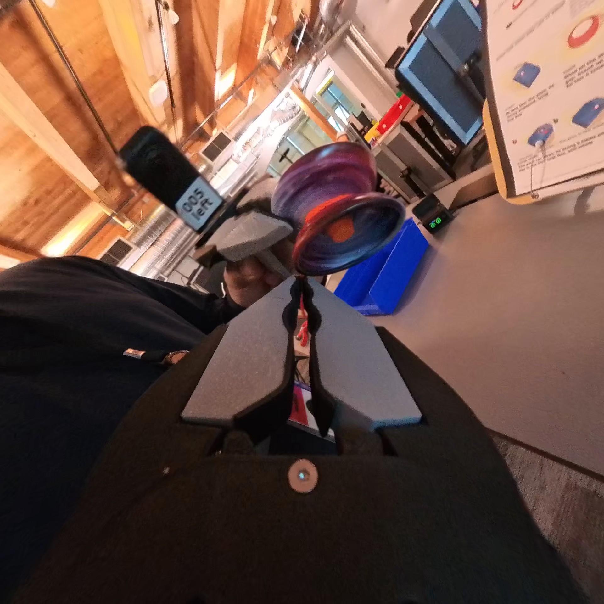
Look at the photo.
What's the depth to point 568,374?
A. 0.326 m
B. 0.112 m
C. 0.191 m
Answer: A.
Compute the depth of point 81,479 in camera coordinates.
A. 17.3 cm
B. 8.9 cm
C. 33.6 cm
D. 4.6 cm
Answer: A.
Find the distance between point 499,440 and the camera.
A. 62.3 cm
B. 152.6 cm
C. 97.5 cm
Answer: C.
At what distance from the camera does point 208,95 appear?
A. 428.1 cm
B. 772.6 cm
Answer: A.
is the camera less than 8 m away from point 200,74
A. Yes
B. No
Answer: A.
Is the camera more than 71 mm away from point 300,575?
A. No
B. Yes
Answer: A.
